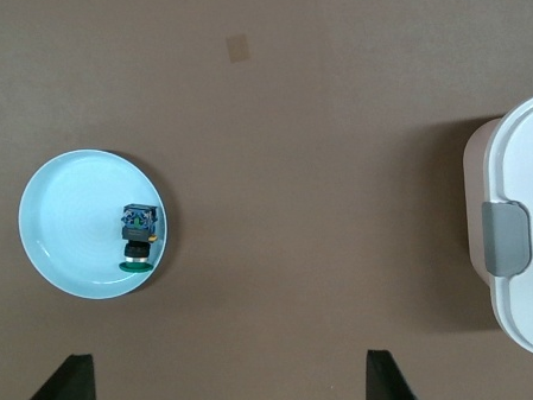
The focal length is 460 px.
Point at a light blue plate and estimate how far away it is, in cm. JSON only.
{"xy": [75, 198], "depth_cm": 56.7}
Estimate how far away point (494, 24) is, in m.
0.507
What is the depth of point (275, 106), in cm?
53.6
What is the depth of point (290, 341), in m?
0.576
